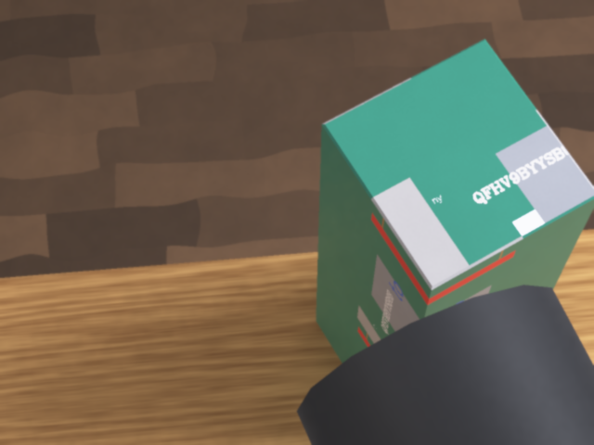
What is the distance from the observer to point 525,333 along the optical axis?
305 millimetres

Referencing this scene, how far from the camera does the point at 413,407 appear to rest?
11.72 inches

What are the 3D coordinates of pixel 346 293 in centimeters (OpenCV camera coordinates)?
(2.0, 2.9, 55.8)

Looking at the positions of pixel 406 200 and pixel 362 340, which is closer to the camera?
pixel 406 200

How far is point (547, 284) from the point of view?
0.520m

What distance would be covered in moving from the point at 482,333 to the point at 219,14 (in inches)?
58.59

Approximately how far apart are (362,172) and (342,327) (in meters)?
0.162

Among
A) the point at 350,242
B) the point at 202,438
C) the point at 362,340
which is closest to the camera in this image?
the point at 350,242

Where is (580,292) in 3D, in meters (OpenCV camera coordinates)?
(0.138, 0.034, 0.659)

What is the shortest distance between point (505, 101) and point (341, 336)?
7.26 inches

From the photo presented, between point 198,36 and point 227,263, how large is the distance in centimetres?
110.9

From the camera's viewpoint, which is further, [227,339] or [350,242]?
[227,339]

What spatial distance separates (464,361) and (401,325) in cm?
20.0

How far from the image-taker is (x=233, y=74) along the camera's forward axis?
1.718m

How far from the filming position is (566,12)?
1.752 meters

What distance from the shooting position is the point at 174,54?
173.0 centimetres

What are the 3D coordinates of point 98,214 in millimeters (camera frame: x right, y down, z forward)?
(-241, -10, 1643)

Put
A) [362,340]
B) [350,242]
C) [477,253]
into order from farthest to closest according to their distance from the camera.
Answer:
[362,340] > [350,242] > [477,253]

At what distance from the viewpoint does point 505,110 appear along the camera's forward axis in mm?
462

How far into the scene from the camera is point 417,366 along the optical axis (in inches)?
11.78

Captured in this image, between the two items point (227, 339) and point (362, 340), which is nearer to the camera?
point (362, 340)

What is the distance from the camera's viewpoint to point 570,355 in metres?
0.310
